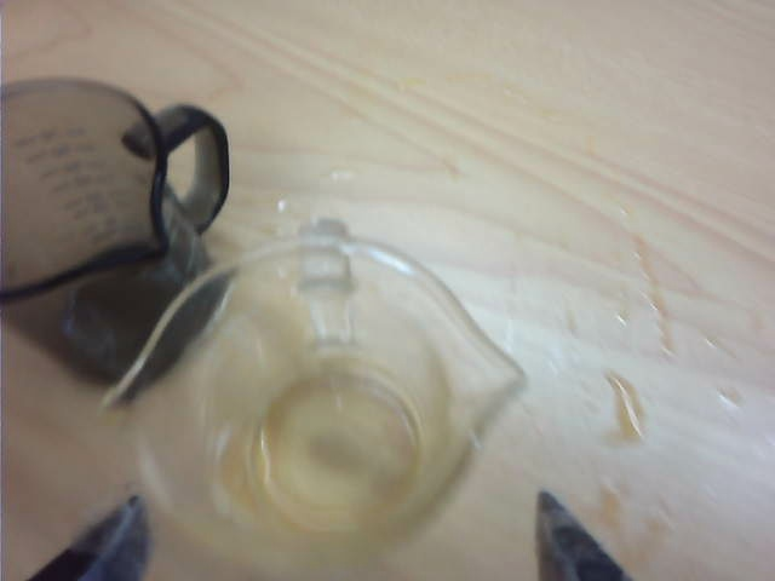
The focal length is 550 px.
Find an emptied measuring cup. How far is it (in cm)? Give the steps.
Pixel: (305, 435)
Endpoints: (181, 526), (431, 276)
Size in pixels = √((431 − 181)² + (526 − 276)²) = 354 px
Real size ≈ 9.6 cm
Depth = focal length × real size / size in pixels = 550 × 9.6 / 354 = 14.9 cm
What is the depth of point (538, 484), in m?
0.143
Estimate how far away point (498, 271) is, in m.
0.172
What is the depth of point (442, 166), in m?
0.191
